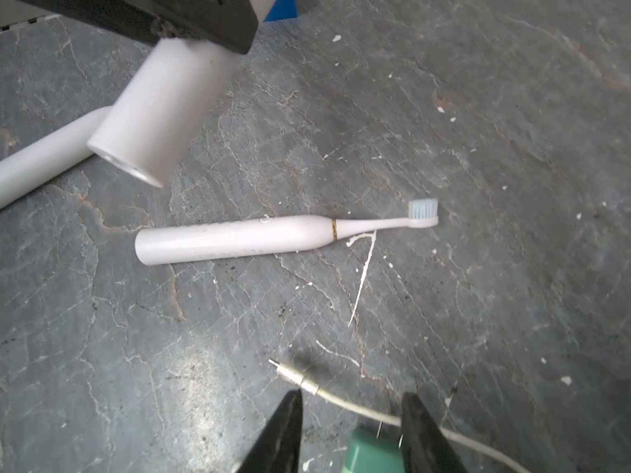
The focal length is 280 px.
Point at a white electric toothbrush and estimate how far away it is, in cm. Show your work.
Location: (266, 235)
Edges: (135, 249), (437, 216)
Size in the image = sqrt((437 - 135)**2 + (249 - 216)**2) = 304 px
Real size ~ 20.6 cm
Depth = focal length * real size / size in the image = 280 * 20.6 / 304 = 19.0 cm
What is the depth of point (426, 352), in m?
0.18
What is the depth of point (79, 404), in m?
0.17
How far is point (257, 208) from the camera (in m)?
0.22
